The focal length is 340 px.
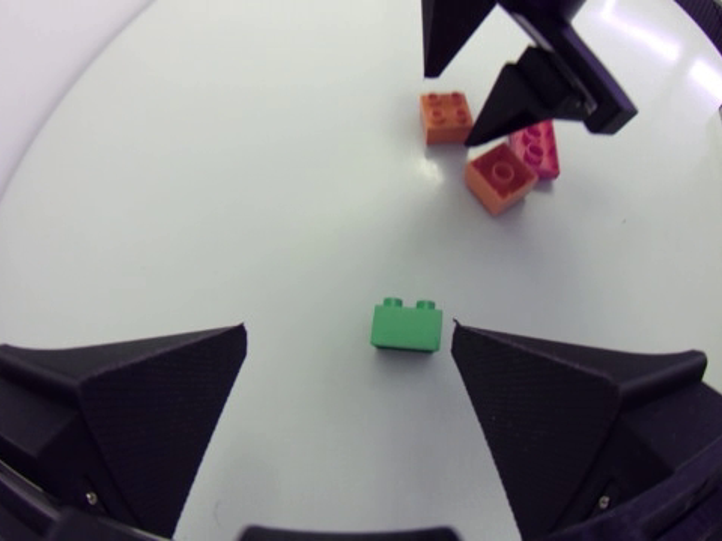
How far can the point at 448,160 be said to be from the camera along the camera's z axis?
20.8 cm

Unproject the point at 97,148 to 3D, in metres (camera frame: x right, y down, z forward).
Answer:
(-0.283, -0.126, 0.268)

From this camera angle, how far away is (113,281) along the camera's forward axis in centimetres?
21.6

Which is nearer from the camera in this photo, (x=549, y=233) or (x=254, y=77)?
(x=549, y=233)

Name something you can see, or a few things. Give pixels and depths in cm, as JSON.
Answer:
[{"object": "red brick", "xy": [537, 148], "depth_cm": 19.3}, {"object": "green brick", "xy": [409, 325], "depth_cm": 15.2}]

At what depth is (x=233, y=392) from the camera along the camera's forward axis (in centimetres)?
18.3

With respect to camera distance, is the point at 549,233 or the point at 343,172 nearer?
the point at 549,233

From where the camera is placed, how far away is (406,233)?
7.78 inches

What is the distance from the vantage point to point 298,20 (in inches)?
10.87

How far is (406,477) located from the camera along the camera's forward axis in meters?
0.160

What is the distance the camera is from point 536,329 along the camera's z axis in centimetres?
17.2

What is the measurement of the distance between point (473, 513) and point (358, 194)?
204 mm

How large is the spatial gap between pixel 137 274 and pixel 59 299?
0.370 ft

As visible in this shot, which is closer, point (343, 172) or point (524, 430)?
point (524, 430)

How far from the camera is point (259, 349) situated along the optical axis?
0.620ft

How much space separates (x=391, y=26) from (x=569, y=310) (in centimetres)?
27.7

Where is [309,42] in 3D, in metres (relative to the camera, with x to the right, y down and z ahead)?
(-0.046, -0.208, 0.261)

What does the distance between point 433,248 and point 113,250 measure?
0.244 metres
